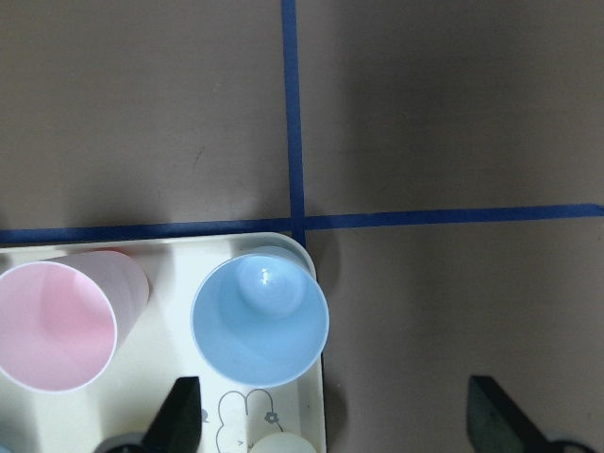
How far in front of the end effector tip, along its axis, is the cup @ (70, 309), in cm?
14.0 centimeters

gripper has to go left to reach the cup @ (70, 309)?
yes

